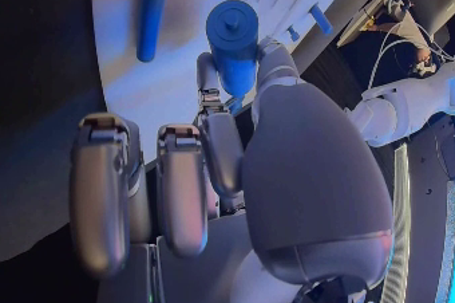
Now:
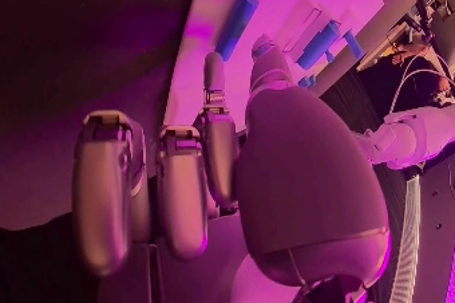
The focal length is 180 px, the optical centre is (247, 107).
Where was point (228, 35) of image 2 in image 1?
[144, 31]
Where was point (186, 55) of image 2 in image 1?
[109, 61]
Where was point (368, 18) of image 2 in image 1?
out of view
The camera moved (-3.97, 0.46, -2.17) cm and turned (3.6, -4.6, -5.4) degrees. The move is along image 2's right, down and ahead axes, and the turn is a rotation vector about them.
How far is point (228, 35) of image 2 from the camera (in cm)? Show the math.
Same point in image 1: (144, 31)
Lens distortion: too large to triangulate
Depth by eye ≈ 12.9 cm
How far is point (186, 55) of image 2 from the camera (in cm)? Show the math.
Same point in image 1: (109, 61)
Lens distortion: too large to triangulate
Depth by eye ≈ 13.7 cm
